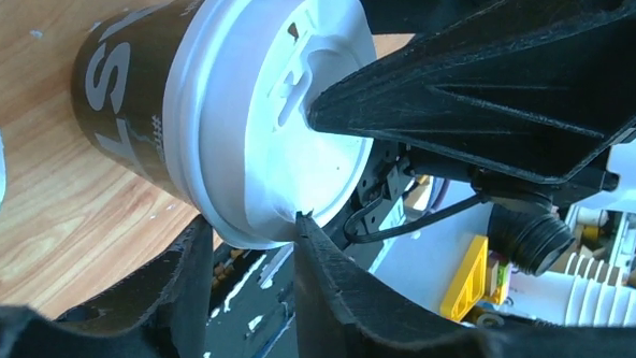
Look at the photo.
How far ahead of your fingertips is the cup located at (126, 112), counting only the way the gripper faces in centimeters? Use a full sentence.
The approach depth from the fingertips to the cup located at (126, 112) is about 3.0 centimeters.
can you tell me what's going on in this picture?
black gripper fingers are close around a lidded paper cup by a wood-look tabletop, with a cluttered workspace in the background.
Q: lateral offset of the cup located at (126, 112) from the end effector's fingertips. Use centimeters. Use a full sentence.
Compared with the fingertips, the cup located at (126, 112) sits off to the side by 4.1 centimeters left.
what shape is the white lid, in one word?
round
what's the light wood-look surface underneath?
a brown cup with a white lid
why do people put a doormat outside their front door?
so people can wipe dirt off their shoes before coming inside.
